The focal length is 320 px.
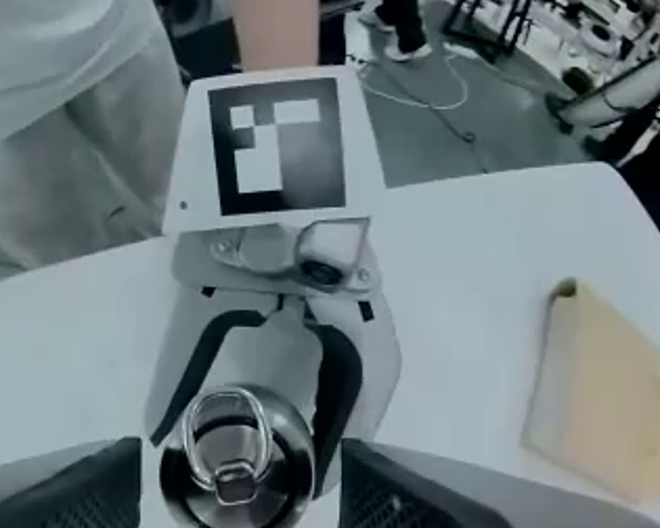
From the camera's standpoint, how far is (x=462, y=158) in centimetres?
165.6

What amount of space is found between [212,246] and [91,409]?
18.6 cm

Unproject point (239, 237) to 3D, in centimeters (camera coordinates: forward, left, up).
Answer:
(14.0, 4.0, 1.2)

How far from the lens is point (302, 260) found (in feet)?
0.426

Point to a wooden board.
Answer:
(606, 390)

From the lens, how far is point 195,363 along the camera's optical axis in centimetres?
14.1

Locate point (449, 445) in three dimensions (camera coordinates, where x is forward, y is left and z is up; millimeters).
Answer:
(250, -108, -147)

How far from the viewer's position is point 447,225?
0.355m

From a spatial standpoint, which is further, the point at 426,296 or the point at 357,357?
the point at 426,296

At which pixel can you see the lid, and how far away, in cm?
(233, 457), 8.9 cm

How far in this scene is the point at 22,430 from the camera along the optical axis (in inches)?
6.20

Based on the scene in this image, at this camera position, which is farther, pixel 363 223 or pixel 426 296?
pixel 426 296

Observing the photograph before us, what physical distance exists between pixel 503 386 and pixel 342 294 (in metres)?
0.228

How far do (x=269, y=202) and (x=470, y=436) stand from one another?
26.3 centimetres

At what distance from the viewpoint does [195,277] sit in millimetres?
143

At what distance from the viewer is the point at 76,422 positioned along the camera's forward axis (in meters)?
0.178

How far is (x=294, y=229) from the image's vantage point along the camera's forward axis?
0.137m

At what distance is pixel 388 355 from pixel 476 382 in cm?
17.4

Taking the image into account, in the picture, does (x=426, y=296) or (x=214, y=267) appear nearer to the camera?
(x=214, y=267)
